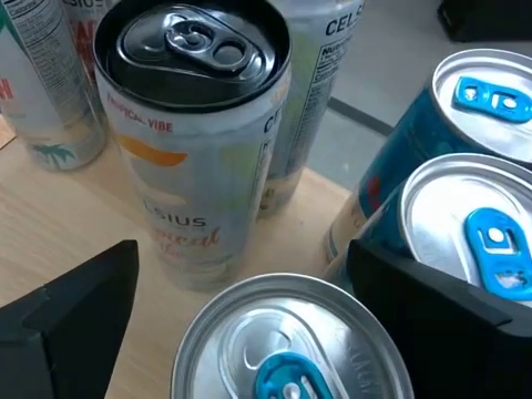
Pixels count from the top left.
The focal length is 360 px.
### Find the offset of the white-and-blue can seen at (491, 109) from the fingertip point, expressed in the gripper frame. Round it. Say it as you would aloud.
Right by eight centimetres, then up by four centimetres, then forward by two centimetres.

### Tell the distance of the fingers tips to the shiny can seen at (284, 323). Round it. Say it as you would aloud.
Three centimetres.

